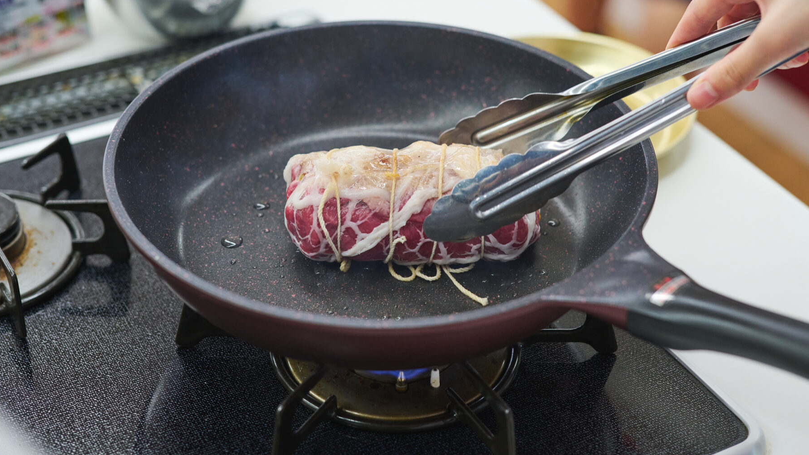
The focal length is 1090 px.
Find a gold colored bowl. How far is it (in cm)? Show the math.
Position in the image: (609, 61)
Edge pixels: (520, 37), (688, 129)
Apparent span = √((688 - 520)² + (129 - 37)²) = 192 px
True span ≈ 13.3 cm
Depth = focal length · true span / apparent span = 1090 · 13.3 / 192 = 75.5 cm
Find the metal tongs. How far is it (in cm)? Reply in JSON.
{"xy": [578, 152], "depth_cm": 52.0}
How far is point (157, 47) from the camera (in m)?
0.785
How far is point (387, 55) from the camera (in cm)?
69.9
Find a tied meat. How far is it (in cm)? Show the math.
Position in the image: (386, 191)
Edge pixels: (289, 197), (538, 217)
Apparent span = √((538 - 289)² + (217 - 197)²) = 250 px
True span ≈ 13.6 cm
Depth = focal length · true span / apparent span = 1090 · 13.6 / 250 = 59.3 cm
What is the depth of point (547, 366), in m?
0.557
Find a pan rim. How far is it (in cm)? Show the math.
Position in the image: (333, 319)
Edge pixels: (107, 199), (651, 209)
Apparent span = √((651 - 107)² + (209 - 199)²) = 544 px
True span ≈ 23.5 cm
Depth = focal length · true span / apparent span = 1090 · 23.5 / 544 = 47.1 cm
